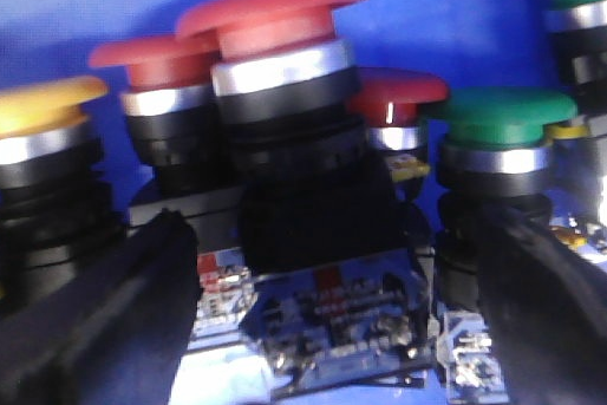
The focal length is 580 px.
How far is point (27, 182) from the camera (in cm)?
12.6
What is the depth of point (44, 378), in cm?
6.0
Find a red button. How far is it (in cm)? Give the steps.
Location: (288, 15)
Edges: (177, 37), (350, 4)
Apparent span = √((350 - 177)² + (37 - 4)²) = 176 px
Actual span ≈ 3.5 cm
Distance from the camera = focal length · actual span / apparent span = 580 · 3.5 / 176 = 11.5 cm
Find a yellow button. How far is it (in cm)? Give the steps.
Location: (33, 108)
Edges: (27, 86), (35, 132)
Apparent span = √((35 - 27)² + (132 - 86)²) = 47 px
Actual span ≈ 1.0 cm
Distance from the camera = focal length · actual span / apparent span = 580 · 1.0 / 47 = 12.3 cm
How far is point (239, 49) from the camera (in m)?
0.111
